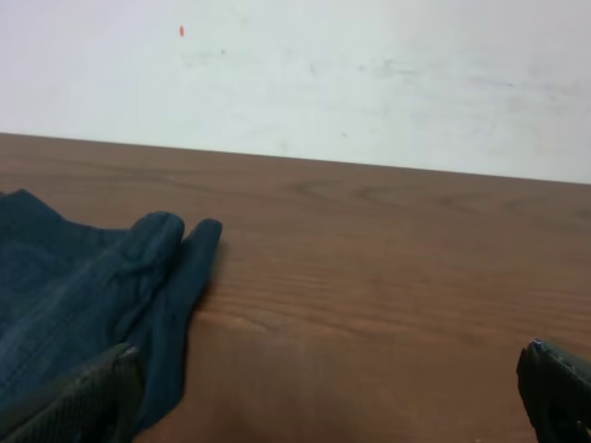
Does the end effector need a leftward or rightward shift to align with the fabric at pixel (96, 289)?
It's left for the fabric at pixel (96, 289).

How far forward is the fabric at pixel (96, 289), measured from the fingertips along where the gripper points?
Around 5.5 inches to go.

